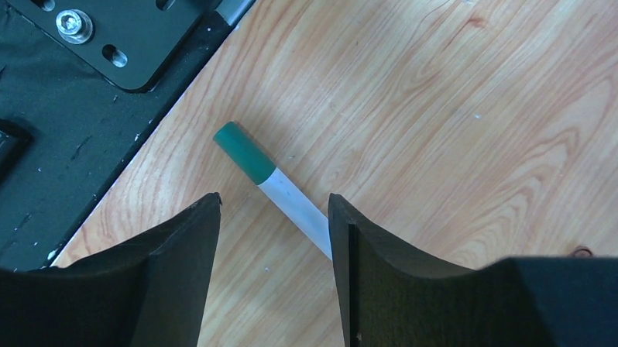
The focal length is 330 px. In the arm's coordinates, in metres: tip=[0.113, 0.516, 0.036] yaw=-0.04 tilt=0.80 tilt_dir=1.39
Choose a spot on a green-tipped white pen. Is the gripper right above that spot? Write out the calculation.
Green-tipped white pen: pixel (247, 155)
Spot straight below the gripper: (271, 199)
Offset right in the picture ≈ -0.011 m
Offset up in the picture ≈ 0.022 m
Picture right, in the arm's axes = (cos(yaw), sin(yaw)) = (cos(-0.04), sin(-0.04)) = (0.999, -0.040)
Picture up, in the arm's axes = (-sin(yaw), cos(yaw)) = (0.040, 0.999)
Move = offset right × picture right + offset up × picture up = -0.011 × (0.999, -0.040) + 0.022 × (0.040, 0.999) = (-0.010, 0.022) m
Goal = tip + move = (0.113, 0.516) + (-0.010, 0.022) = (0.103, 0.538) m
Distance to move = √((-0.010)² + 0.022²) = 0.024 m
Lined up (within 0.02 m)? 0.024 ≥ 0.02, so no
